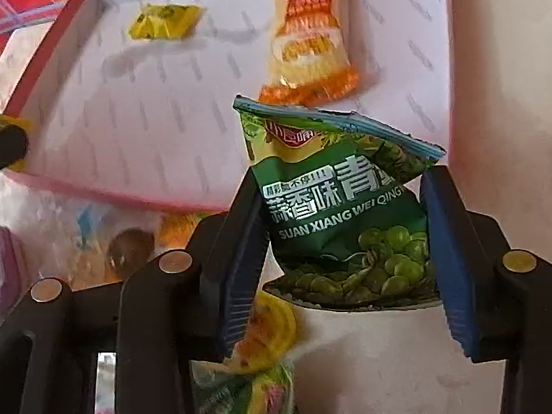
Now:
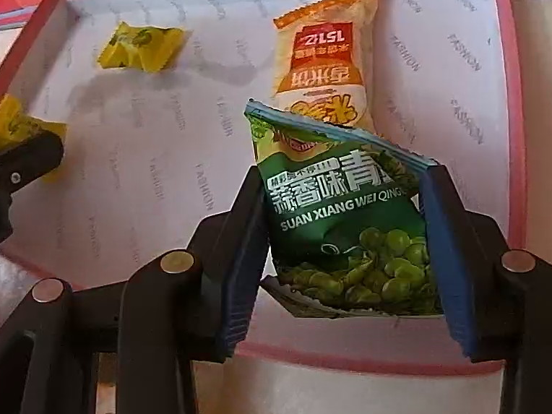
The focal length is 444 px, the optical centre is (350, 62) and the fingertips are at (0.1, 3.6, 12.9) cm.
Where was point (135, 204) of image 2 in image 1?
[161, 140]
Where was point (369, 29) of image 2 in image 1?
out of view
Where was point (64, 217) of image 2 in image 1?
[99, 157]
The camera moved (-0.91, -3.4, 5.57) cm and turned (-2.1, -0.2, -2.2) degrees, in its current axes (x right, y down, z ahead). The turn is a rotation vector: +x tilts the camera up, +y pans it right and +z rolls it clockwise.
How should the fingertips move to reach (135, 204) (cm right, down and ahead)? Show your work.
Same point in image 1: (161, 140)
Lens distortion: too large to triangulate
Depth by eye: about 17.5 cm
Right of the camera: about -9.7 cm
Down from the camera: about 6.4 cm
Offset = (right, down, depth) - fingertips = (-9.7, 6.4, 17.5) - (0.1, 3.6, 12.9) = (-9.8, 2.8, 4.6) cm
If I closed now, would that point be between the fingertips? no
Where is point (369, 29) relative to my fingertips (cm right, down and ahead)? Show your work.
Same point in image 1: out of view, so can't triangulate
Depth by eye: about 19.7 cm
Right of the camera = (x - centre x) * depth / focal length = (369 - 350) * 19.7 / 444 = 0.8 cm
Down from the camera = (y - centre y) * depth / focal length = (29 - 62) * 19.7 / 444 = -1.5 cm
Offset = (right, down, depth) - fingertips = (0.8, -1.5, 19.7) - (0.1, 3.6, 12.9) = (0.7, -5.1, 6.8) cm
If I closed now, would that point be between the fingertips? no
